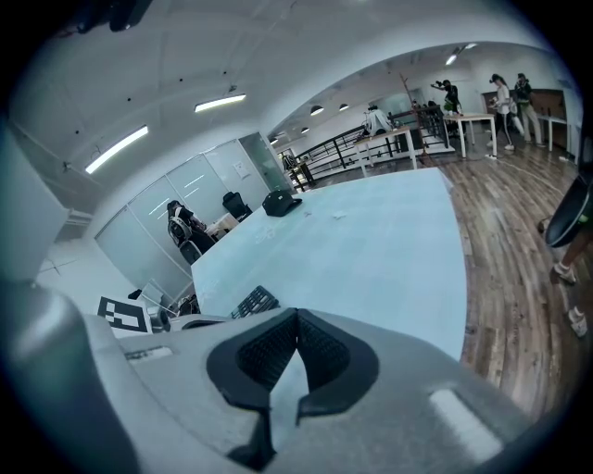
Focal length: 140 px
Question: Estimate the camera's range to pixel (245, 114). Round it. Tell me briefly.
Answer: It's about 3.36 metres away.

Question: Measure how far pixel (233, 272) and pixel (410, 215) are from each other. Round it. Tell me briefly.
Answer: It comes to 0.58 metres.

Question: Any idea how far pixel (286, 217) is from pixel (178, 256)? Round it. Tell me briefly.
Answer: Just about 3.42 metres.

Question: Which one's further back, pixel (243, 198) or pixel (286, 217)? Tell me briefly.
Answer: Pixel (243, 198) lies farther out.

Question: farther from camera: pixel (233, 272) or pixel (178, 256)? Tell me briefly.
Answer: Pixel (178, 256) is further.

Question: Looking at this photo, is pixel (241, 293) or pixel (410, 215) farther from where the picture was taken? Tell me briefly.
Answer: Pixel (241, 293) is further.

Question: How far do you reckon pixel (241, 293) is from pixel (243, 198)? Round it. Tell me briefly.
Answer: That's roughly 3.82 metres.

